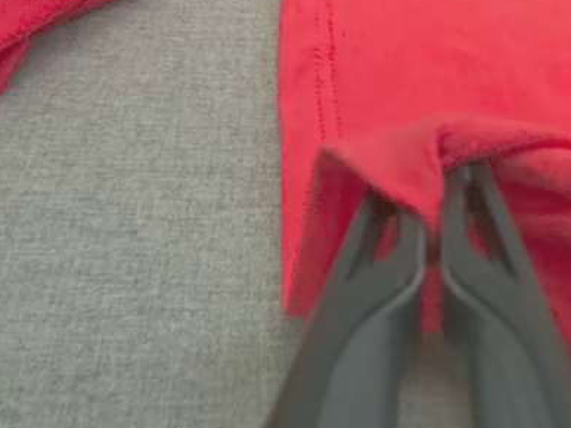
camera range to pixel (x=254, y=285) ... 6.8 inches
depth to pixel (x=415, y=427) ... 5.9 inches
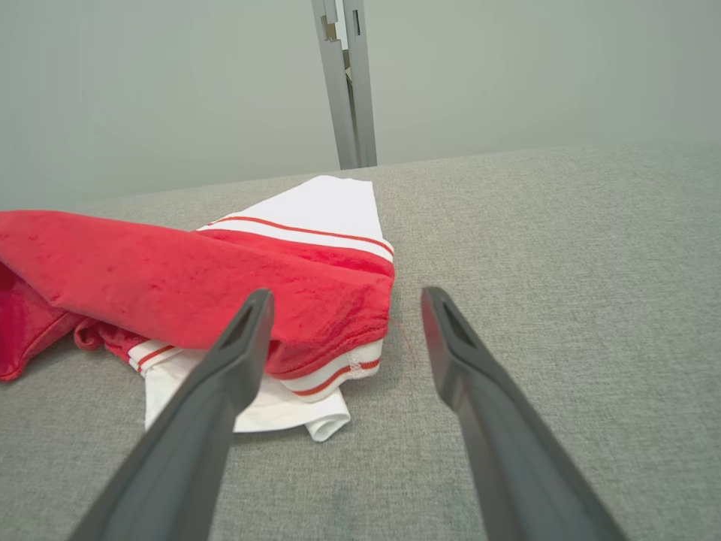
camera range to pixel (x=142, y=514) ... 2.0 inches
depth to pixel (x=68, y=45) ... 23.7 inches
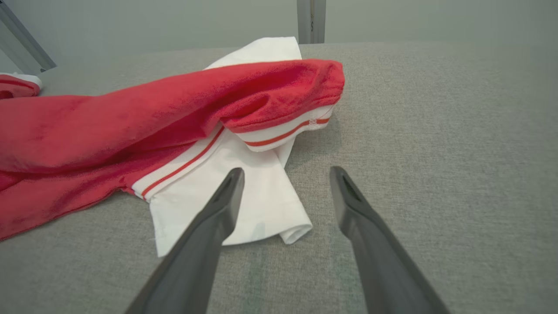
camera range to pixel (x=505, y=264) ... 4.7 inches
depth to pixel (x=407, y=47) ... 12.0 inches
